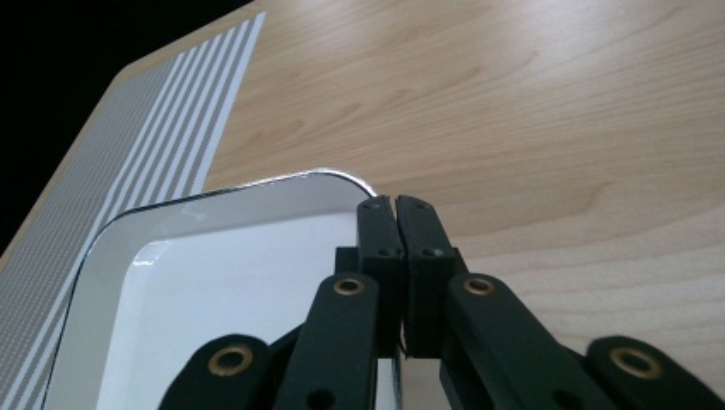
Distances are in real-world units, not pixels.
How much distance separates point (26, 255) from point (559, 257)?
0.515 metres

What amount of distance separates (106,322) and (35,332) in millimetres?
199

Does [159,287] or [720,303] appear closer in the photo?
[720,303]

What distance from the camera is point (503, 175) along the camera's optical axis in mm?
187

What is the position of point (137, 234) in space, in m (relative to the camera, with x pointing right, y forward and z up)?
(-0.125, 0.206, -0.017)

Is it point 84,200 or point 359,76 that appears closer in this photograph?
point 359,76

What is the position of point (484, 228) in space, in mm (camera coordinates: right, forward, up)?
(59, 178, -11)

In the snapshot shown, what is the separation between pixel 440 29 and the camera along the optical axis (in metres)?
0.268

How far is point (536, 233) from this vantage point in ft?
0.542

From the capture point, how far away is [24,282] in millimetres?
373

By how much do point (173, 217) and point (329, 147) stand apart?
0.110 m

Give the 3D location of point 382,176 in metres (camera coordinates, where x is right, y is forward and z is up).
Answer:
(0.012, 0.224, 0.017)

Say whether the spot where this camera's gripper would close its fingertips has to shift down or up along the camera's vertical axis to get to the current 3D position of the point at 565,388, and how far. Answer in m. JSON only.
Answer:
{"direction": "down", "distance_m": 0.017}

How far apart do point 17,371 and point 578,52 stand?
18.26 inches

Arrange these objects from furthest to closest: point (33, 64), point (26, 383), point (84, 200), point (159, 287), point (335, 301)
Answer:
point (33, 64), point (84, 200), point (26, 383), point (159, 287), point (335, 301)

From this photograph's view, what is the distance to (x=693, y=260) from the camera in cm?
13.5

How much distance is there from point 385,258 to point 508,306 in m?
0.025

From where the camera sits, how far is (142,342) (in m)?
0.185

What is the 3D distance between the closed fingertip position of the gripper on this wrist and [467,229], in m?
0.081

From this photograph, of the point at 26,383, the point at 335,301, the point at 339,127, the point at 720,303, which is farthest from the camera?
the point at 26,383

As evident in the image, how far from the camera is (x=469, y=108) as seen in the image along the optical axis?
0.219m

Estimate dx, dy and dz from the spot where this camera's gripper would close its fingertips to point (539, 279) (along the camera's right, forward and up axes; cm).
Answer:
(6.6, 4.3, -2.5)

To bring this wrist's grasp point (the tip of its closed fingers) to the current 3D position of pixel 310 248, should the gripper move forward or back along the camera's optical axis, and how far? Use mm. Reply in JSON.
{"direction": "forward", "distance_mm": 56}

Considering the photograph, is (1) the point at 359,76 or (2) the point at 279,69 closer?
(1) the point at 359,76

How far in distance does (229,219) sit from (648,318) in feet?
0.593

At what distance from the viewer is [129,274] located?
207mm

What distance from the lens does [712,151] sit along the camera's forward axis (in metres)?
0.149
